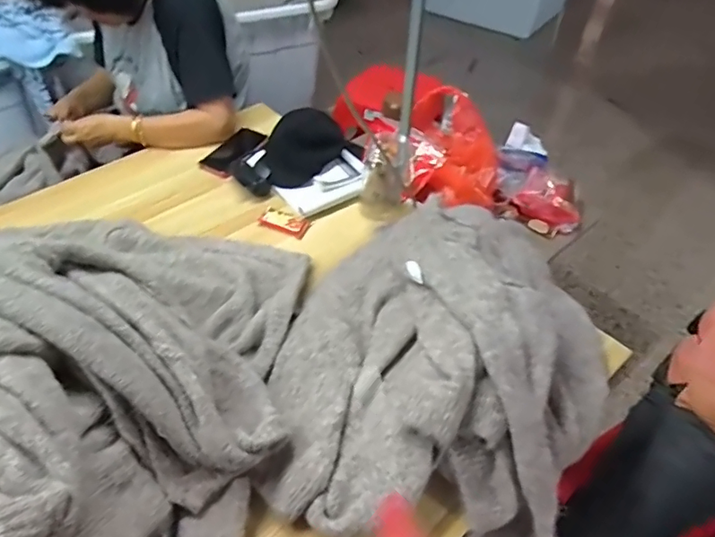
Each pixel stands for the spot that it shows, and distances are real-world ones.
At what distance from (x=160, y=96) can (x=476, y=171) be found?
78.6cm

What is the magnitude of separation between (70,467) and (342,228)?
65.6 centimetres

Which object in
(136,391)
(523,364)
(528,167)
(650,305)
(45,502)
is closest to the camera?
(45,502)

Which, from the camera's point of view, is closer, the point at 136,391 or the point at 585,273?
the point at 136,391

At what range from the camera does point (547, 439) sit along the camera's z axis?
65.9cm

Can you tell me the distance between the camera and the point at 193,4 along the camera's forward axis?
3.392 ft

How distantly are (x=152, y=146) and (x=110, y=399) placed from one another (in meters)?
0.703

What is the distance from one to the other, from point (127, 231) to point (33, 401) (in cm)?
44.1

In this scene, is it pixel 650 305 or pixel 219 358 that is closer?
pixel 219 358

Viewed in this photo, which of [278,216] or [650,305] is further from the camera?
[650,305]

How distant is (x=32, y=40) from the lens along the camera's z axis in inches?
50.64

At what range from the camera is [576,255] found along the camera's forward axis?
1963 mm

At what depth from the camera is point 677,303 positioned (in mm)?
1886

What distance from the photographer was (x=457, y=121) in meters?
1.256

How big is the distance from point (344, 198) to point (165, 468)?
1.979ft

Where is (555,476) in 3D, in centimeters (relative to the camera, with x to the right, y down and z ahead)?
(24.5, 25.8, 66.5)

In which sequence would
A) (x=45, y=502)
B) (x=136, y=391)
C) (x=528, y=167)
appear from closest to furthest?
1. (x=45, y=502)
2. (x=136, y=391)
3. (x=528, y=167)

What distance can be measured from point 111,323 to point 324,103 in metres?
1.617

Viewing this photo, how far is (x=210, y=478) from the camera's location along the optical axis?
2.031ft

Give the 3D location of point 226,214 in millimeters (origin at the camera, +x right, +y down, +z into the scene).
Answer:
(-256, -106, 996)

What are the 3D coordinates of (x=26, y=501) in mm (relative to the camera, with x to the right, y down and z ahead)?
(-271, 190, 406)

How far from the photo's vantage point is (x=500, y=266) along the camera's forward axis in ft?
2.670

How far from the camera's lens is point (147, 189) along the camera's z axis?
1.046 meters
